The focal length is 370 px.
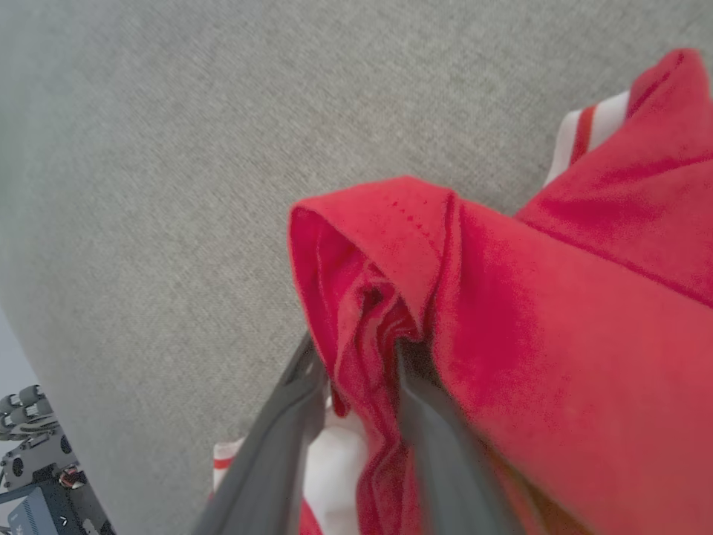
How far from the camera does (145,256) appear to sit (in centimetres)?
15.6

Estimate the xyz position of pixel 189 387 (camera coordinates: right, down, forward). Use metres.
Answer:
(-0.066, 0.047, 0.143)

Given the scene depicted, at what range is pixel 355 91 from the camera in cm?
12.9

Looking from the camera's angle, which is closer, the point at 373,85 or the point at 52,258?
the point at 373,85

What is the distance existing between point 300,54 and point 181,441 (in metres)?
0.159

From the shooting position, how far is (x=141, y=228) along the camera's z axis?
0.518 feet

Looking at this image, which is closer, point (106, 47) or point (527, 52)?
point (527, 52)

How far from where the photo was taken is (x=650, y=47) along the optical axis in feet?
0.340

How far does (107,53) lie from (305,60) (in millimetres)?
116

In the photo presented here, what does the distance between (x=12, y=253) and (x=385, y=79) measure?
0.745 ft

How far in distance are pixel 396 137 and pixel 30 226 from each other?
0.672ft

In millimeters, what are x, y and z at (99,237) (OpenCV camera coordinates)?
(-120, -14, 168)

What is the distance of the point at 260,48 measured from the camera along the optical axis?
0.478ft

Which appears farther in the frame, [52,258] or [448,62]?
[52,258]

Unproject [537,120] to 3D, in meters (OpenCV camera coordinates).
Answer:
(0.055, -0.044, 0.109)

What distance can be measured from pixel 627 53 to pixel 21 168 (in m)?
0.287

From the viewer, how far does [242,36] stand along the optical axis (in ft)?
0.491

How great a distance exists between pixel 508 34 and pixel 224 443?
0.172 m

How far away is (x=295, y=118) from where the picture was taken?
136 mm

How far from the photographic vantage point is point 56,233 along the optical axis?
183 millimetres

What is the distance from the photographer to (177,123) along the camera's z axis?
155mm
